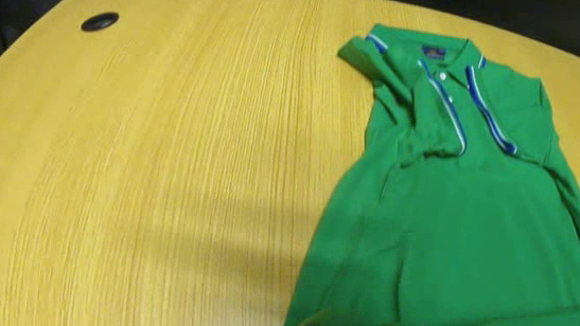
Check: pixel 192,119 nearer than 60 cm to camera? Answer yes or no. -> yes
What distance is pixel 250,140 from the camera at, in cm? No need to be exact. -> about 29 cm
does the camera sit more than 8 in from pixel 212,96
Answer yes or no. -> yes
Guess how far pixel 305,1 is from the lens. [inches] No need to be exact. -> about 17 in
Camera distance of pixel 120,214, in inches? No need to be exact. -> about 10 in
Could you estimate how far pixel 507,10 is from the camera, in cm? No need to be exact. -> about 41 cm
